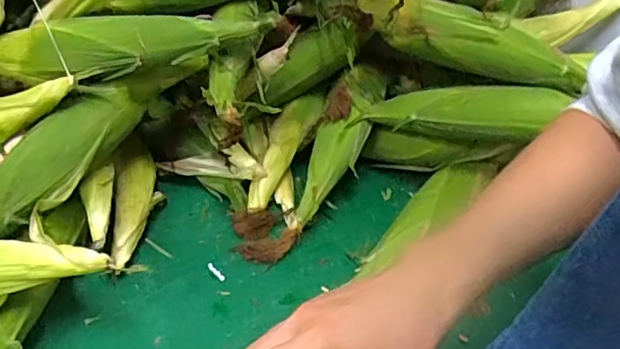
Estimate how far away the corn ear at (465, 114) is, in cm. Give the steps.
Edge pixels: (363, 112), (562, 112)
True size: about 22.9 cm
Size in the image = 562 - 363 = 199 px
Focal length: about 560 px
Depth = focal length * true size / size in the image = 560 * 22.9 / 199 = 64.4 cm
